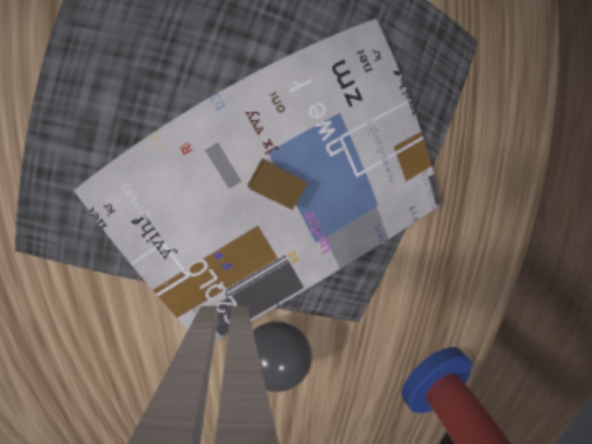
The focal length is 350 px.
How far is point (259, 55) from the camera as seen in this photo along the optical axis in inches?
7.45

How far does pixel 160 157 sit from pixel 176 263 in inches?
2.71

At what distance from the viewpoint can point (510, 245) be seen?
31.7 centimetres

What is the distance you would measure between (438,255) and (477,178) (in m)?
0.076

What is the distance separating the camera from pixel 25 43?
141 mm

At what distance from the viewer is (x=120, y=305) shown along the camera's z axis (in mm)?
216

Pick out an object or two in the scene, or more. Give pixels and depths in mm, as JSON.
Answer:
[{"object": "block", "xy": [277, 185], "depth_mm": 200}, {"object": "book", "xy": [296, 125], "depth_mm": 202}, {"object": "ball", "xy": [282, 356], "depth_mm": 214}]

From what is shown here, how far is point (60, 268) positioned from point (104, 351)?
0.252 feet

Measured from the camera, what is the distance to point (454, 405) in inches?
11.58

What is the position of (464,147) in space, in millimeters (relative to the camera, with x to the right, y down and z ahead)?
(137, -63, 256)

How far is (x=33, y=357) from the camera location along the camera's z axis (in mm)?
206

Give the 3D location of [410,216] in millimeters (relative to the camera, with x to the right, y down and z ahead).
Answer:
(85, -5, 249)

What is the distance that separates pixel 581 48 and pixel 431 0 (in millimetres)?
416

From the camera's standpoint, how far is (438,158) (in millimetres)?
252

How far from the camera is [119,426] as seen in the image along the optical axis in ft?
0.836
